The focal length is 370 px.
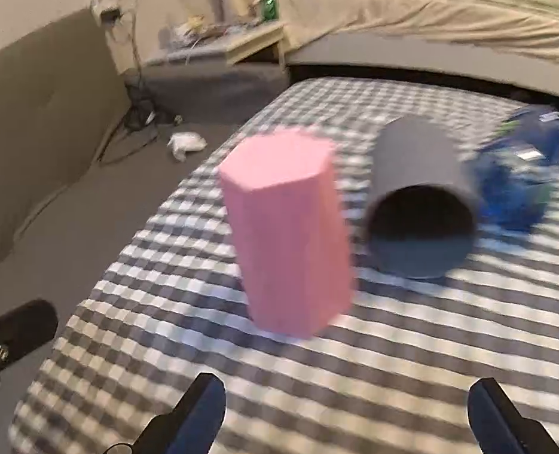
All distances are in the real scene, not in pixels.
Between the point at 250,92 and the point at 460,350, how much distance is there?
0.865 metres

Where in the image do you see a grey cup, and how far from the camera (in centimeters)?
(420, 201), 24.0 centimeters

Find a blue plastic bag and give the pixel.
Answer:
(522, 165)

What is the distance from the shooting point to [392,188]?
0.181 meters

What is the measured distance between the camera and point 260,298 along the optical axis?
18.3 cm

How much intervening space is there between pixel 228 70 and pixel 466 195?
2.911ft

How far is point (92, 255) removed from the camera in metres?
0.636

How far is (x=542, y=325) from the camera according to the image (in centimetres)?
16.5

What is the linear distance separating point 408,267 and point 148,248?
191 millimetres

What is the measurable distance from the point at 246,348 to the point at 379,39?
1.505 m

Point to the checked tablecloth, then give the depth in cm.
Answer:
[348, 447], 14.1 cm

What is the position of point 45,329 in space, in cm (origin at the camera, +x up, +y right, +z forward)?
(-3.7, -9.9, 12.7)

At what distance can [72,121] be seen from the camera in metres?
0.880

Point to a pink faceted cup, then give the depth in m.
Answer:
[289,231], 0.151 m

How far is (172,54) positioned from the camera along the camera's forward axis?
1.179 meters

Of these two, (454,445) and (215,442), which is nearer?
(454,445)

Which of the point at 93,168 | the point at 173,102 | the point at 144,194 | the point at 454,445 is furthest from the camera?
the point at 173,102

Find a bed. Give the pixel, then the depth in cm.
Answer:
(468,28), 117.8 cm

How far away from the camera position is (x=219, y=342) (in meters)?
0.199

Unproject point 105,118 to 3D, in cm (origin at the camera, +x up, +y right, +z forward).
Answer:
(32.9, -52.2, 97.6)

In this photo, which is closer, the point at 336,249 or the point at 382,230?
the point at 336,249

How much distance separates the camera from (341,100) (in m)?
0.447
